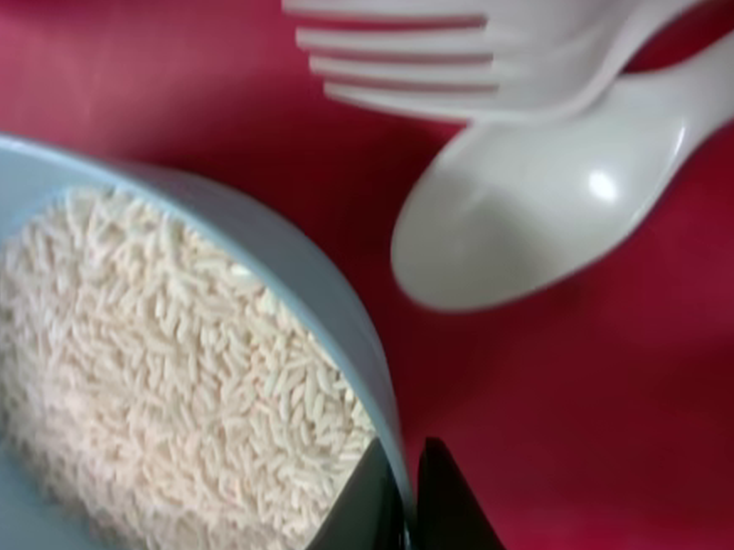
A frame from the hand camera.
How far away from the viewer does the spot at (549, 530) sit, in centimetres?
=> 12.8
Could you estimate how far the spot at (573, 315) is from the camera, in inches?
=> 4.3
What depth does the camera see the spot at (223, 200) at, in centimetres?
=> 10.2
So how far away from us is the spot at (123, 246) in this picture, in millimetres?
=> 107
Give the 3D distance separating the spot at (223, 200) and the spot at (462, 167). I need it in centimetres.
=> 4.4
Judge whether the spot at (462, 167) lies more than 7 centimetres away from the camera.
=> yep
